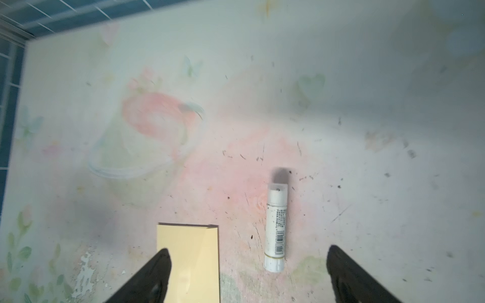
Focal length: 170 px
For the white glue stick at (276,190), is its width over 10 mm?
yes

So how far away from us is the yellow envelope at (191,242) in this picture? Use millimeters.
261

